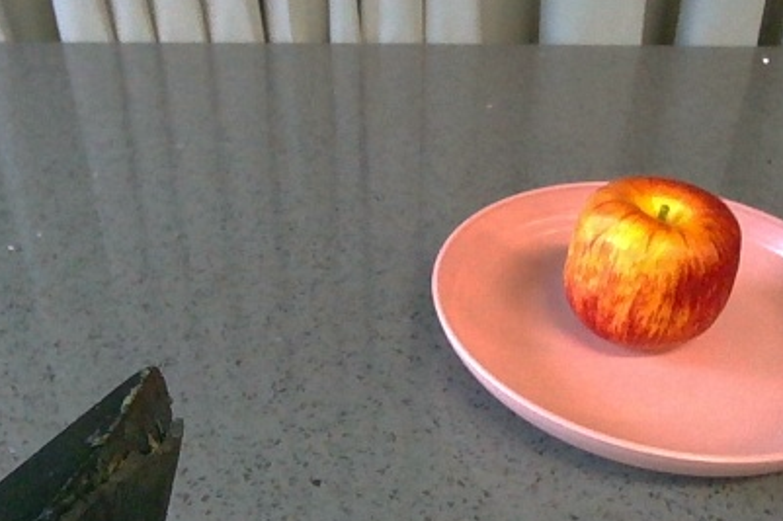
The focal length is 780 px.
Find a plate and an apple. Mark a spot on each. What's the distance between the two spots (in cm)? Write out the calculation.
Plate: at (729, 402), depth ≈ 30.9 cm
Apple: at (651, 272), depth ≈ 29.9 cm
Gap across the image ≈ 6.3 cm
Depth gap = 30.9 - 29.9 = 1.0 cm
Straight-line distance = sqrt(gap across the image^2 + depth gap^2) = sqrt(6.3^2 + 1.0^2) = 6.4 cm
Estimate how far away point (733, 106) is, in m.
0.60
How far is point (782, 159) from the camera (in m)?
0.52
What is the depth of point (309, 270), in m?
0.40
